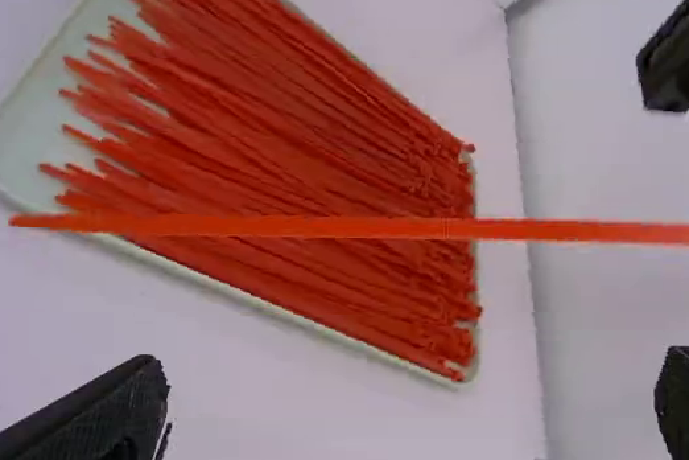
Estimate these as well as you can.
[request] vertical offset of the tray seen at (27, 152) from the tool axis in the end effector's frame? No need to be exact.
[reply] 0.02 metres down.
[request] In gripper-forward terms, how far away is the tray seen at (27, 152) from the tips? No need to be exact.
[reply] 0.17 metres.
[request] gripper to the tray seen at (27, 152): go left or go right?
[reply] Left.
